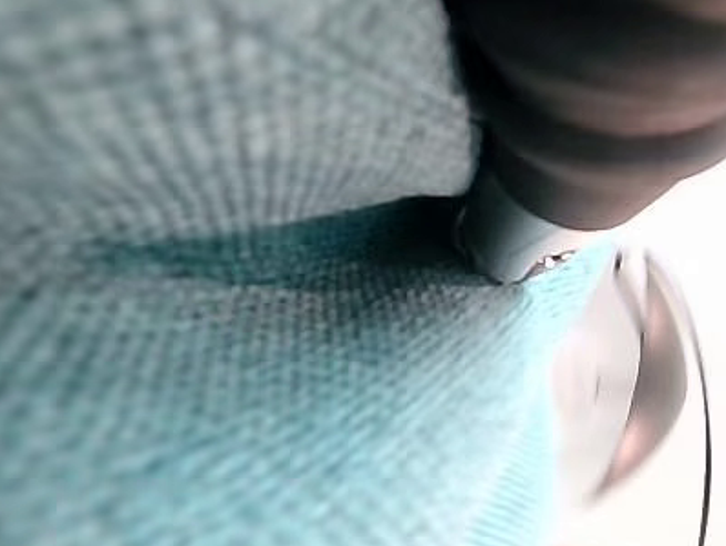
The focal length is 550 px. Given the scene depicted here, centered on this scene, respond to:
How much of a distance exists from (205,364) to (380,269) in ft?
0.090

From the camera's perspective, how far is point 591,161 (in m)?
0.068

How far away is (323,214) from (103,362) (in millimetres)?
30

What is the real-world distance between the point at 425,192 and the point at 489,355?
0.118ft

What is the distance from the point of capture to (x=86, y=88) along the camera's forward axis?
0.049 meters

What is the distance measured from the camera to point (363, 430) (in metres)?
0.082

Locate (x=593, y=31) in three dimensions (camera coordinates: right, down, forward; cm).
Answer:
(2.4, -2.6, 5.5)

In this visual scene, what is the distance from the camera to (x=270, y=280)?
76mm

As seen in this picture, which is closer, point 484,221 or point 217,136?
point 217,136

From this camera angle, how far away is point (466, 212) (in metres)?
0.083

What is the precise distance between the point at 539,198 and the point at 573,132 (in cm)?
1.0

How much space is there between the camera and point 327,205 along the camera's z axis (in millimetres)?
74

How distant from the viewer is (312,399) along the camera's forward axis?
0.252ft

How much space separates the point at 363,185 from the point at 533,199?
0.92 inches

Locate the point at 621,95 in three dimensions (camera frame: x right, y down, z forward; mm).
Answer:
(29, -20, 59)

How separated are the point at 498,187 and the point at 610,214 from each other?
0.015 metres

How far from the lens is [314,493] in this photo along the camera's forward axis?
76mm

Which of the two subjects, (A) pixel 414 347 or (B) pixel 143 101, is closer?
(B) pixel 143 101

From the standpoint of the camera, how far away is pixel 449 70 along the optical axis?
66 millimetres

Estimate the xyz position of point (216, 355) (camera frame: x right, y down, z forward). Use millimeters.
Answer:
(-17, 10, 70)
